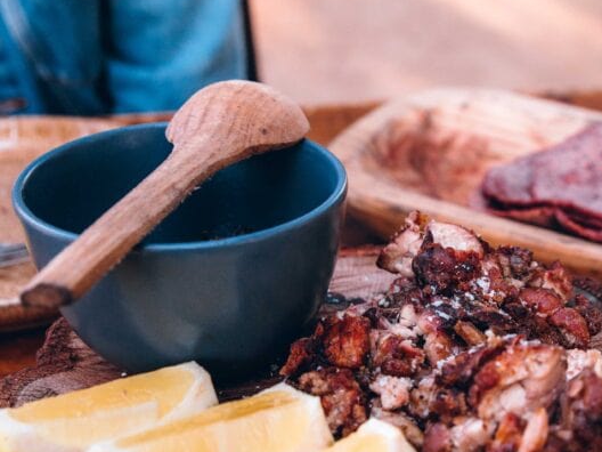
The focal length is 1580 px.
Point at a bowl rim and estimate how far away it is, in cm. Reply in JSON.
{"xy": [171, 248], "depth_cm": 51.1}
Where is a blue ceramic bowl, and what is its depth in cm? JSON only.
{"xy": [195, 251], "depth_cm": 51.3}
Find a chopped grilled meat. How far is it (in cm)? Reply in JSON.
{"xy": [474, 374], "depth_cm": 52.3}
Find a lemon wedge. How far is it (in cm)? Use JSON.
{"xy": [211, 451], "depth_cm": 50.5}
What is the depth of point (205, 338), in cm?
53.8
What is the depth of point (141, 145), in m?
0.59
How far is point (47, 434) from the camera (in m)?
0.51
